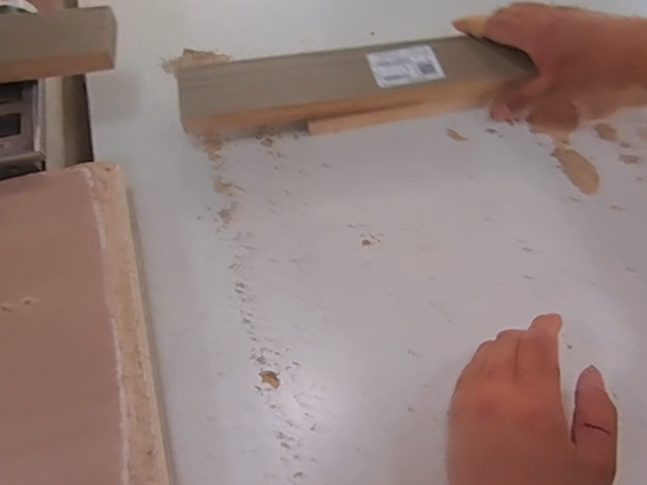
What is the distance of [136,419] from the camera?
0.917 ft

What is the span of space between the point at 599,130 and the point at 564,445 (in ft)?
1.03

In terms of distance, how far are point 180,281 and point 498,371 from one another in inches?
9.10

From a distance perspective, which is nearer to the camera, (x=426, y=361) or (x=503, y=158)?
(x=426, y=361)

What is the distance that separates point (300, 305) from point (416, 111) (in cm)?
20.7

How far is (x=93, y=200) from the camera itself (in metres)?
0.34

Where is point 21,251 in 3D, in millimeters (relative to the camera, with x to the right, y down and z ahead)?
(-203, 6, 326)

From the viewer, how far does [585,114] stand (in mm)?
443

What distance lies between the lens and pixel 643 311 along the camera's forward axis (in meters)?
0.35

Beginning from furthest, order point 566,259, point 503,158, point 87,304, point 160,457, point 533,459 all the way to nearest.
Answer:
point 503,158 → point 566,259 → point 87,304 → point 160,457 → point 533,459

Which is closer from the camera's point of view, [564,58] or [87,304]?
[87,304]

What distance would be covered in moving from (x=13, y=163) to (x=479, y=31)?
0.40m

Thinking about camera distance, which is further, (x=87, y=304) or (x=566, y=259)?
(x=566, y=259)

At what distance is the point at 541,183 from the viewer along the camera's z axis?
0.40 metres

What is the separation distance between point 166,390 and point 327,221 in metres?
0.17

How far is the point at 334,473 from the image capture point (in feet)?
0.99

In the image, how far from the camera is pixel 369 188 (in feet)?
1.30

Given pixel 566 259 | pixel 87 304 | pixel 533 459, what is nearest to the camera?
pixel 533 459

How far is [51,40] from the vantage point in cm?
36.9

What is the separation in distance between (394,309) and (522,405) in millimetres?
119

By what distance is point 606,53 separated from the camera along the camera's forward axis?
0.37m

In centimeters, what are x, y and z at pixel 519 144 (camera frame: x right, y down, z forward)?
(18.0, -9.0, 42.0)

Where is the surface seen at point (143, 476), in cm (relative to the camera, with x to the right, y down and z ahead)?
(-9.9, 13.0, 26.6)
